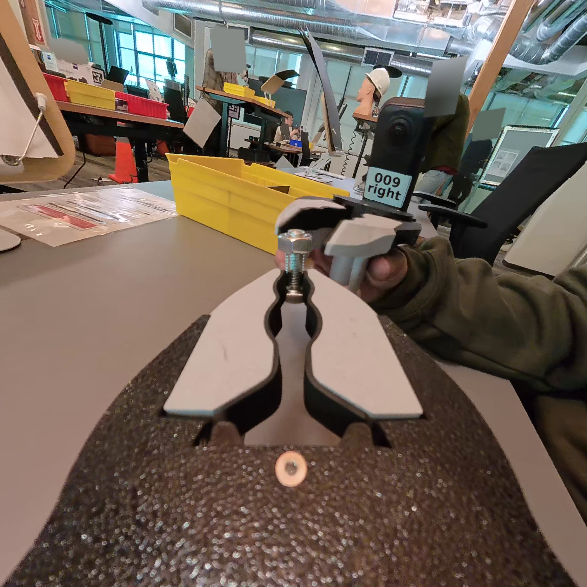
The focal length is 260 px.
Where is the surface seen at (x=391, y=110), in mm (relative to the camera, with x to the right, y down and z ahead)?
(79, -147, 205)

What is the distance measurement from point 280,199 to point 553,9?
4.35 m

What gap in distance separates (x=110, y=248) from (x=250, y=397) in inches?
14.50

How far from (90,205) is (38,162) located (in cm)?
20.7

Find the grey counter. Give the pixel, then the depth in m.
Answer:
(87, 318), 0.230 m

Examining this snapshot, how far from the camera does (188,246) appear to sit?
15.51 inches

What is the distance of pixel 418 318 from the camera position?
0.947 feet

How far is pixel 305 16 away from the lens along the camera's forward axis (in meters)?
4.84

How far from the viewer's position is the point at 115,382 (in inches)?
7.23

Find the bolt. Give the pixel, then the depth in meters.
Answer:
(294,269), 0.127 meters

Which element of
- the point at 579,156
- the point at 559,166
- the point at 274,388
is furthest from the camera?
the point at 559,166

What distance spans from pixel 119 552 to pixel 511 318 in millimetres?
362

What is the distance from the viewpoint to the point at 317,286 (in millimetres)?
110

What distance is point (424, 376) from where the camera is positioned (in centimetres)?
7.2

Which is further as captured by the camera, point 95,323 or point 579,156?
point 579,156

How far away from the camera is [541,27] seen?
3.01 m

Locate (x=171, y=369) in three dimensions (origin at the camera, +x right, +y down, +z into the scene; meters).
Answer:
(-0.035, 0.022, 0.073)

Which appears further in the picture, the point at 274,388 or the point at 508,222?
the point at 508,222

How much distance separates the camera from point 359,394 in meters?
0.07
